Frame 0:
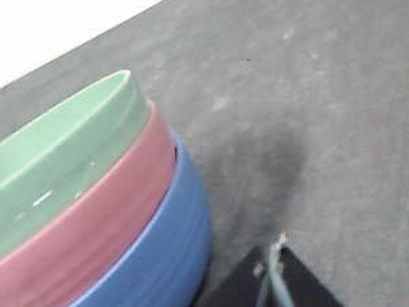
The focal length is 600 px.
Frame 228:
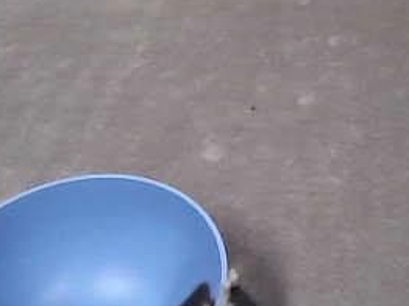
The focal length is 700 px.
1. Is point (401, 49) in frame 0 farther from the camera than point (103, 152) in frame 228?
no
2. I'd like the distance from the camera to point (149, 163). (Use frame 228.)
~50.0cm
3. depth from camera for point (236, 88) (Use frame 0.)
~48.8cm
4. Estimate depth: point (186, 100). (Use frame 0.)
~52.5cm
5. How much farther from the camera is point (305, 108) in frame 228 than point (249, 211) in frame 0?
16.9cm
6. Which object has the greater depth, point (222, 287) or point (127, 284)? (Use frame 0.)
point (127, 284)
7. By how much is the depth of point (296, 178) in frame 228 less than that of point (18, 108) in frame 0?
32.1cm
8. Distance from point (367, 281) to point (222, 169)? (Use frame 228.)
~13.4cm
